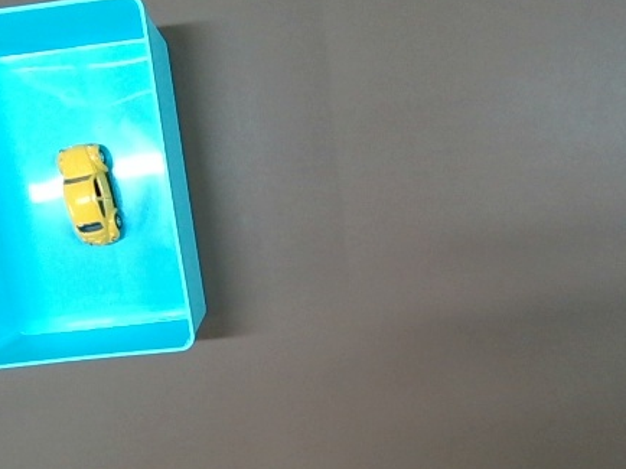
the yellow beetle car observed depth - 58.3 centimeters.
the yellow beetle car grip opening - 4.8 centimeters.
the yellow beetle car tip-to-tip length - 10.4 centimeters.
